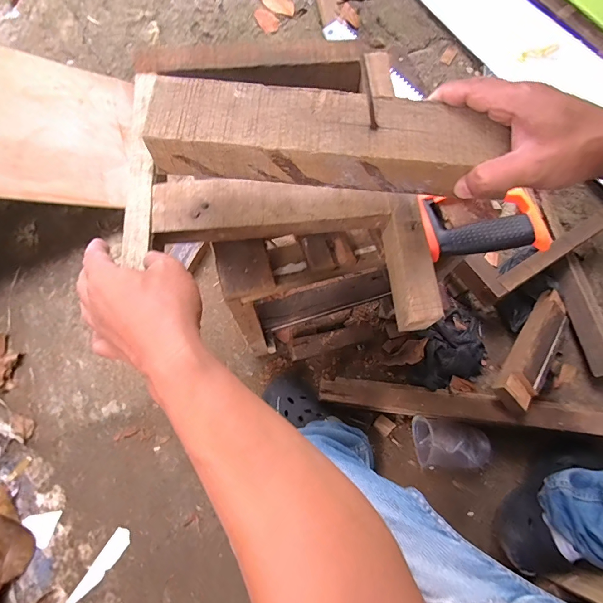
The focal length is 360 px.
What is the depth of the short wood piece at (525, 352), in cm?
70.3
